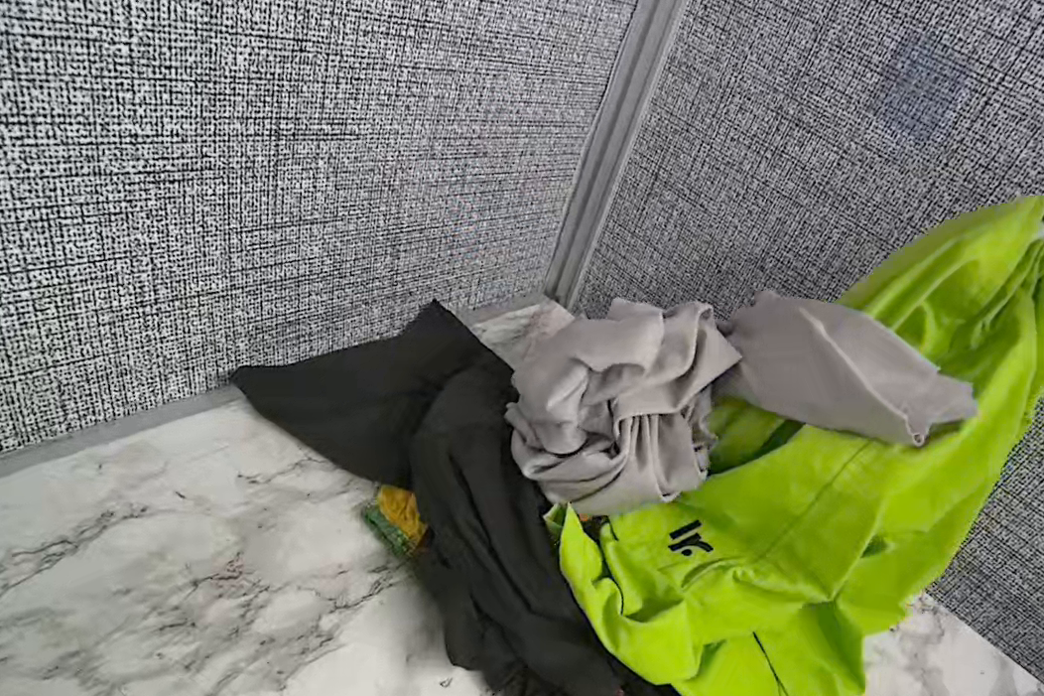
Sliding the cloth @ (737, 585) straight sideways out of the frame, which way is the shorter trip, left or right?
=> Right
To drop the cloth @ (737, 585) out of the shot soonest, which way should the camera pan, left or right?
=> Left
